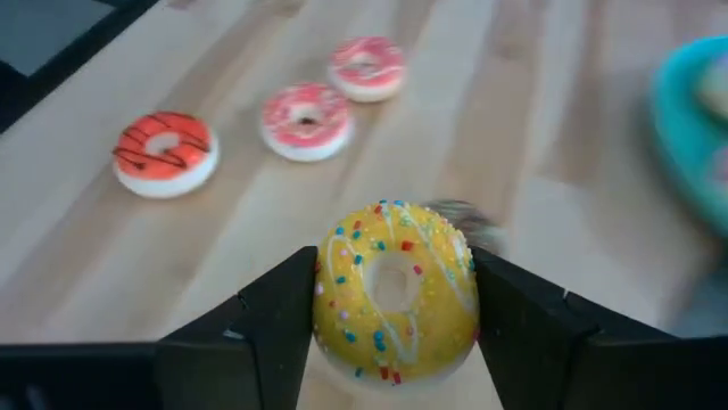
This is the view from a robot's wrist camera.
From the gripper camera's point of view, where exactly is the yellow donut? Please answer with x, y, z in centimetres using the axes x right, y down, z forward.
(0.8, 3.4, 8.6)

